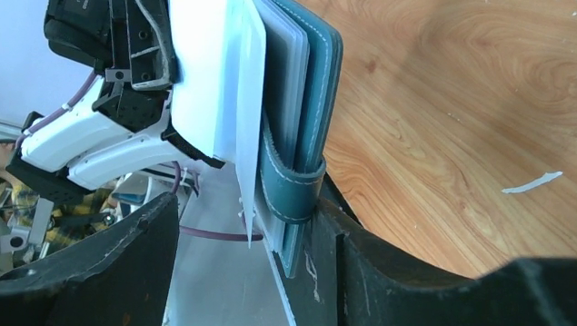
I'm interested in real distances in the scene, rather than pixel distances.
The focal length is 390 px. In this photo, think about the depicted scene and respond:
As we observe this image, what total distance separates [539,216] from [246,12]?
0.627 feet

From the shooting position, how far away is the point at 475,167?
10.45 inches

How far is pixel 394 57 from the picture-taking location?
0.372m

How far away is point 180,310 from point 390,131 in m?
0.588

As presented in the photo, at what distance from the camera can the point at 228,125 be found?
0.655ft

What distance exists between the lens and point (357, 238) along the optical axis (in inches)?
3.89

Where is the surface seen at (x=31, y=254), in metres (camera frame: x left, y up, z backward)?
(0.567, -0.203, -0.817)

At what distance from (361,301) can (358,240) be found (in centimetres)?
2.0

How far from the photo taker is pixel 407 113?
0.337 metres

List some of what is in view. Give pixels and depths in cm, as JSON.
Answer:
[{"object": "small stitched strap", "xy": [292, 185], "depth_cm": 12.8}, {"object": "card holder", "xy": [310, 75], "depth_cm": 12.0}]

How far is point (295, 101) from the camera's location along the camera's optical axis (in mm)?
125

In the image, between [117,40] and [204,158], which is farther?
[204,158]

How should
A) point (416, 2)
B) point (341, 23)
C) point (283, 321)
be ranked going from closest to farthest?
point (416, 2)
point (283, 321)
point (341, 23)

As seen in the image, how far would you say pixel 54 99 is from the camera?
2.349 ft

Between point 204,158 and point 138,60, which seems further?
point 204,158

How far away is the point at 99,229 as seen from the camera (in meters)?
1.385

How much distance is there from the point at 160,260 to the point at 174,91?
13.6cm

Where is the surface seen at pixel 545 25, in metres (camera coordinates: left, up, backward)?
(-0.158, 0.085, -0.248)
